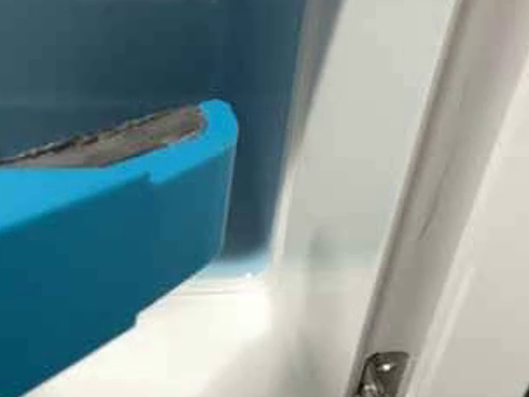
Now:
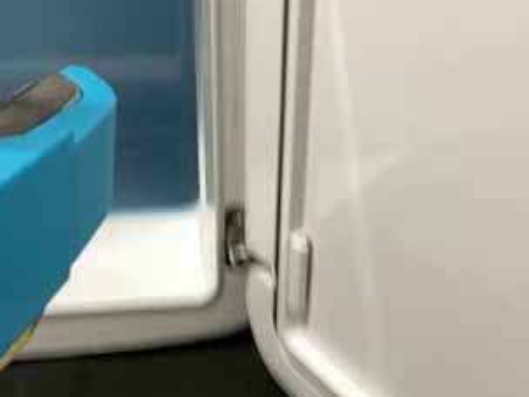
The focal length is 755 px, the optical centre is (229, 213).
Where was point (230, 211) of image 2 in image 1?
[379, 353]
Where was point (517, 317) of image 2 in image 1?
out of view
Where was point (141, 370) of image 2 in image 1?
out of view
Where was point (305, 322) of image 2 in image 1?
out of view
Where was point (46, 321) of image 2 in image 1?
out of view
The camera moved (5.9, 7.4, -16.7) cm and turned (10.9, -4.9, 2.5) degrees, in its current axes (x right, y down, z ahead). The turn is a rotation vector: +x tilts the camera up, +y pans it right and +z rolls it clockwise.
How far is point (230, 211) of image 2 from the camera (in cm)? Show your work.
Match in image 1: (379, 353)
Lens distortion: small
With the camera's turn undone = (379, 353) rotated by (-10.9, 4.9, -2.5) degrees = (468, 505)
Disparity in y = 505 - 211 = 294 px
Pixels from centre = 505 - 213 = 292 px
Depth = (focal length × move down - pixels from centre × move ahead) / disparity = (755 × 7.4 - 292 × (-16.7)) / 294 = (5587 - (-4876.4)) / 294 = 10463.4 / 294 = 35.6 cm
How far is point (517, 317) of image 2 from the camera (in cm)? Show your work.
Match in image 1: out of view, so can't triangulate
Depth by eye ≈ 22.0 cm
